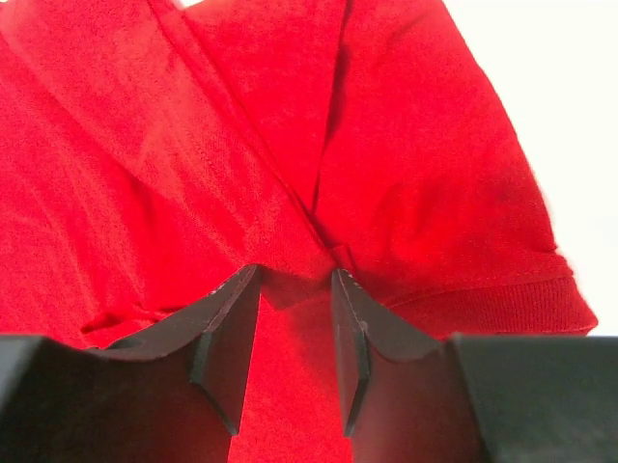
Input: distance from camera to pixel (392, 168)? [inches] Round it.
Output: Close to 5 inches.
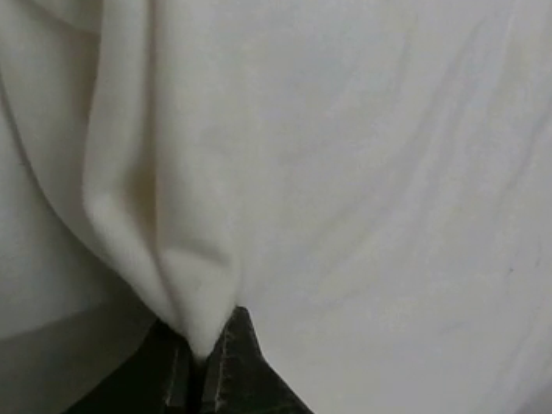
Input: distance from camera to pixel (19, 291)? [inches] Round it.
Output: Close to 5 inches.
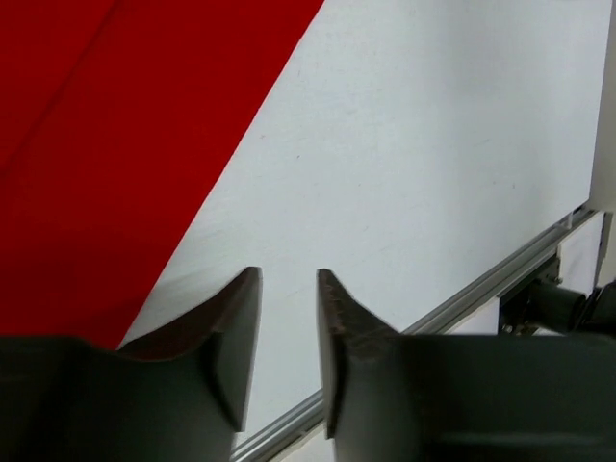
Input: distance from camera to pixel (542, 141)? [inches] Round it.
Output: Close to 19 inches.
